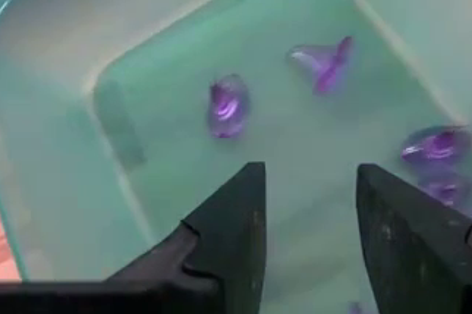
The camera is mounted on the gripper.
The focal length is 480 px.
Would advancing the gripper 6 in along its pointing direction carry the fingertips beyond the point level with the small purple trinket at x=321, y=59? Answer yes or no.

Yes

The gripper should line up with the small purple trinket. Does that mean moving down or up in the image?

Up

